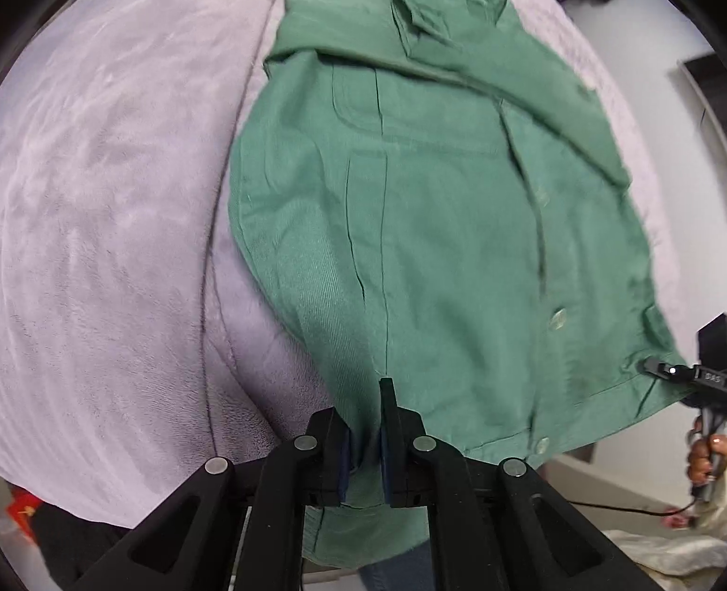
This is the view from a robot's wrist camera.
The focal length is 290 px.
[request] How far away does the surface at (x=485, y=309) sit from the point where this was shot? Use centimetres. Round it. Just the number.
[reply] 18
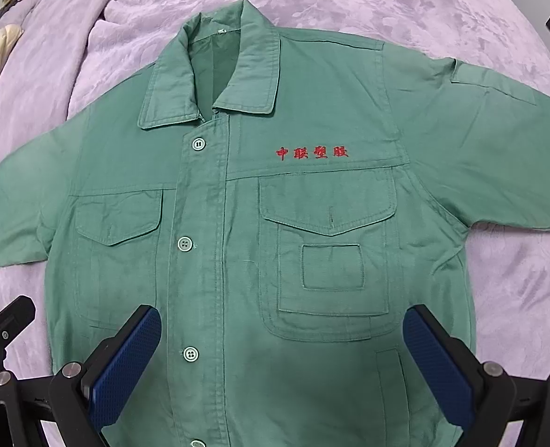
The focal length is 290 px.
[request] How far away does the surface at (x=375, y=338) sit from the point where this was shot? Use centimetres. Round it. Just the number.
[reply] 23
